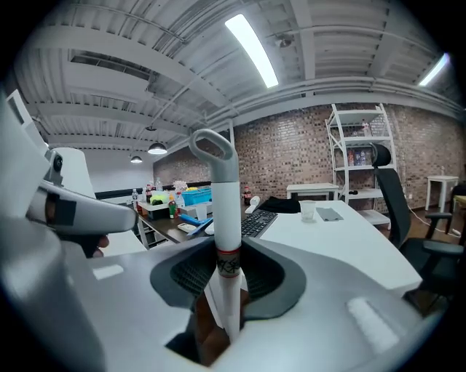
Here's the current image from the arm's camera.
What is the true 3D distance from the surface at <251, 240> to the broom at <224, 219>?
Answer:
0.03m
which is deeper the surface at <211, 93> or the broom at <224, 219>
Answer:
the surface at <211, 93>
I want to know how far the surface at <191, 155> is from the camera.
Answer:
3.62m
